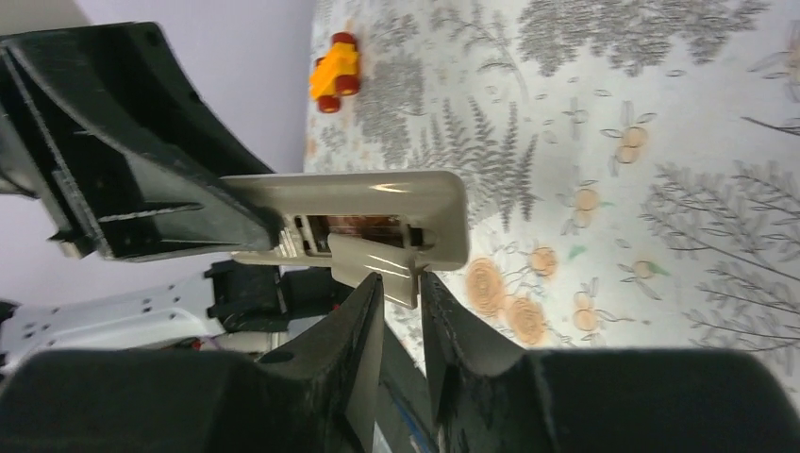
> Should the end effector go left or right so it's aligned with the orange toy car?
Left
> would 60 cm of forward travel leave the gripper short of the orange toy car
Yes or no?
No
